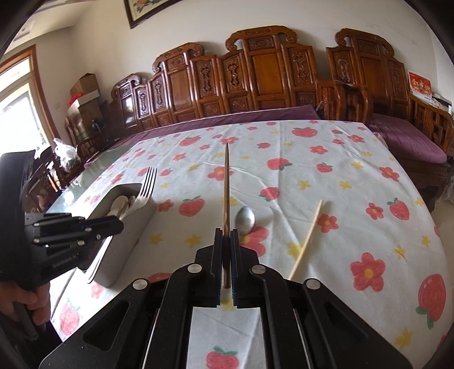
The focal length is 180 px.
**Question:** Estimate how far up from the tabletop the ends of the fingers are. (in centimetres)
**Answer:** 9.4 cm

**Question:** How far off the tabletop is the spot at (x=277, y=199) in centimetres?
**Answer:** 0.0 cm

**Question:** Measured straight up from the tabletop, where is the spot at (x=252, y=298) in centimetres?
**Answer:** 12.2 cm

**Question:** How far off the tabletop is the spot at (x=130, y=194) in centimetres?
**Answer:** 3.2 cm

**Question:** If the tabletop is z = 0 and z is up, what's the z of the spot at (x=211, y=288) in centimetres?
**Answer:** 12.7 cm

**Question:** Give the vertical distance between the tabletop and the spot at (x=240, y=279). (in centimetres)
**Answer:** 12.3 cm

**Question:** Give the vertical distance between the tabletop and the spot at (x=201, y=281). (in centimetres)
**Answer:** 12.7 cm

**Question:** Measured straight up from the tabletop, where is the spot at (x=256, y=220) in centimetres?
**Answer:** 0.0 cm

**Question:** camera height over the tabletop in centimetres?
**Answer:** 20.2 cm

